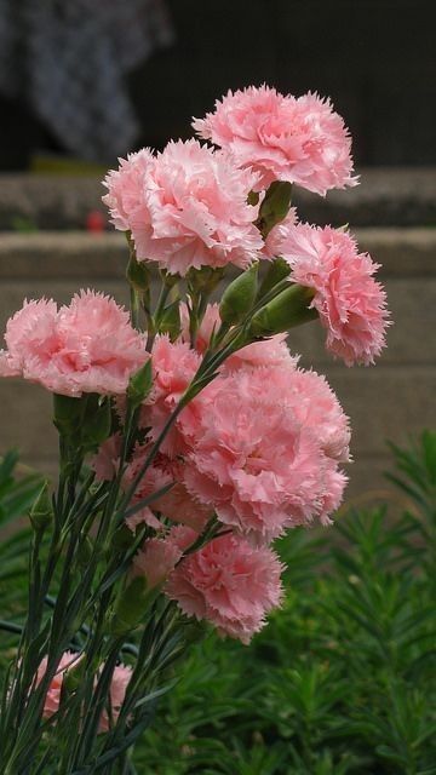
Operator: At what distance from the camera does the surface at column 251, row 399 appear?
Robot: Approximately 76.0 centimeters.
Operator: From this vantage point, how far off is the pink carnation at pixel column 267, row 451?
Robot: Approximately 75.1 centimeters.
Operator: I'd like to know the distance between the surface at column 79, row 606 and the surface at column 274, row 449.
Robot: Approximately 9.7 centimeters.
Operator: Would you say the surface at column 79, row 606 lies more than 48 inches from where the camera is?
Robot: No.
